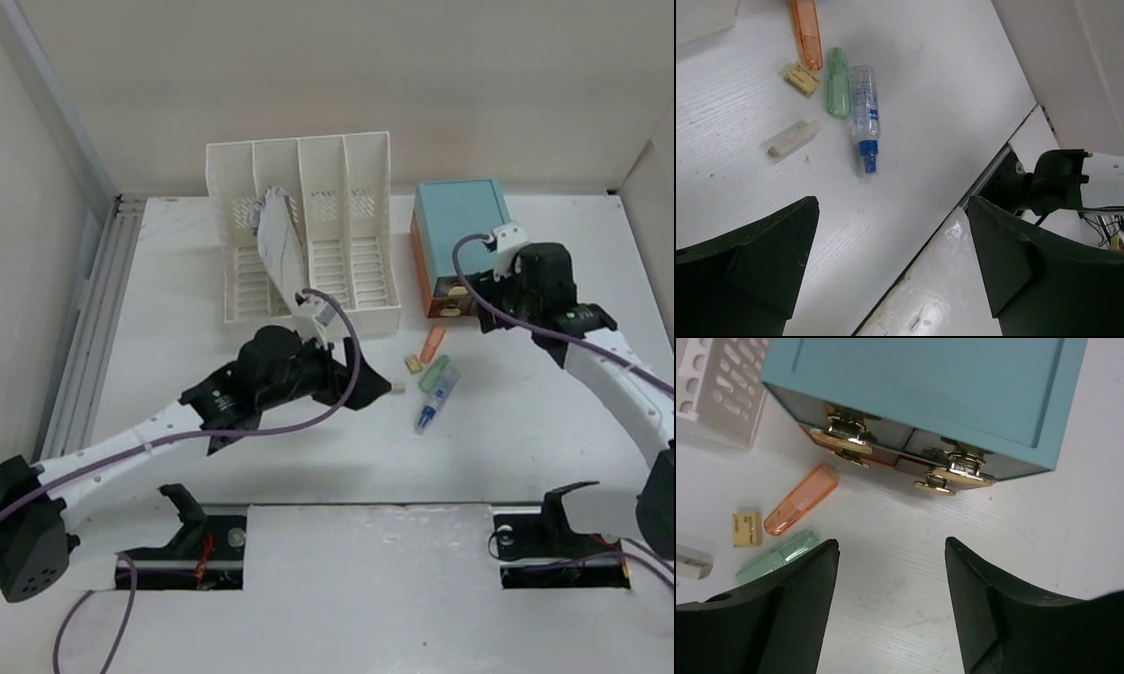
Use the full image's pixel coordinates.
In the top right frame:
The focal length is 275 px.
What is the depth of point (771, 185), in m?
0.27
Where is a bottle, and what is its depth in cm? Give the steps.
Pixel: (865, 112)
Edges: (861, 65), (869, 174)
Apparent size = √((869 − 861)² + (174 − 65)²) = 109 px
Physical size ≈ 13.1 cm
Distance = focal length × physical size / apparent size = 275 × 13.1 / 109 = 33.1 cm
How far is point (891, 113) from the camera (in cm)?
37.8
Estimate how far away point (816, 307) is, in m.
0.28
